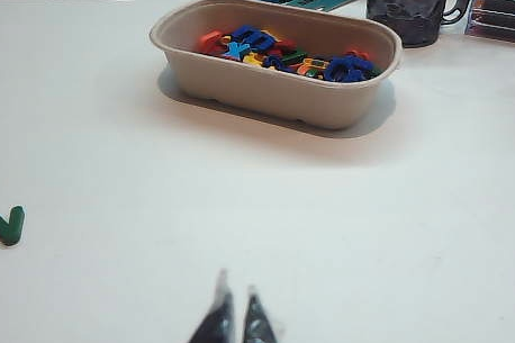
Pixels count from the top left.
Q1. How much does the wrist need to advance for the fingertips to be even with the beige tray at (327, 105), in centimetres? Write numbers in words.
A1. twenty-three centimetres

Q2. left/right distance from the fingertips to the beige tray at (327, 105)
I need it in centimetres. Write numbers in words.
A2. three centimetres right

